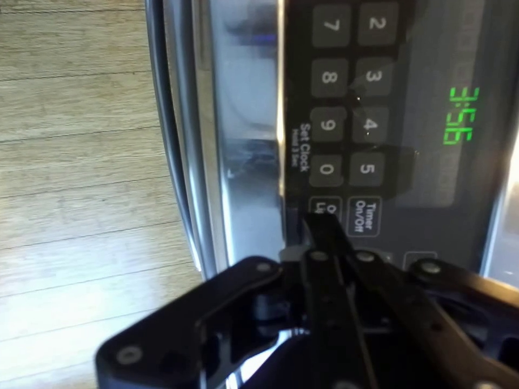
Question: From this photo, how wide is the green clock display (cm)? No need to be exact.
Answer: 1 cm

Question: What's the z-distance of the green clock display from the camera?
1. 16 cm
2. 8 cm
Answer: 1. 16 cm

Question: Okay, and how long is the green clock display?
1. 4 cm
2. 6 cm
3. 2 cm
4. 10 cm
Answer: 3. 2 cm

